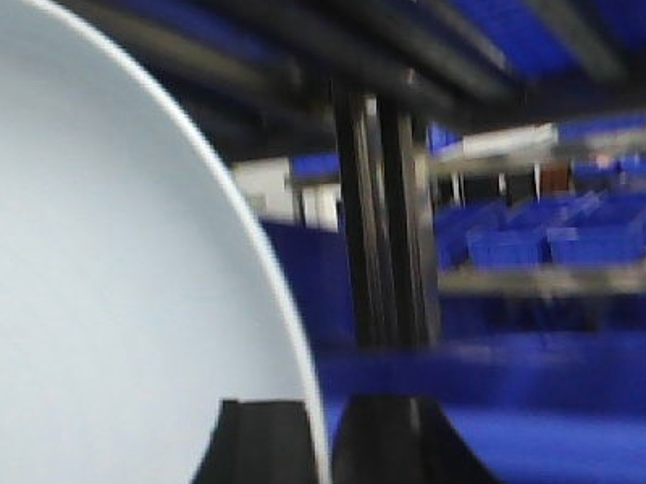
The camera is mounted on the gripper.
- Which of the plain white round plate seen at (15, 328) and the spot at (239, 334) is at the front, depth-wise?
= spot at (239, 334)
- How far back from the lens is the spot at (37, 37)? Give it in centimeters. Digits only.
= 14.8
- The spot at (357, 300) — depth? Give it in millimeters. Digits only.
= 1070
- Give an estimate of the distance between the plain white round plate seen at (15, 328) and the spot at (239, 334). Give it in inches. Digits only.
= 2.1
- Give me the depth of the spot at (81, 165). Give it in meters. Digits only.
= 0.156
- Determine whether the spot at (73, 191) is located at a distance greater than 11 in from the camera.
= no
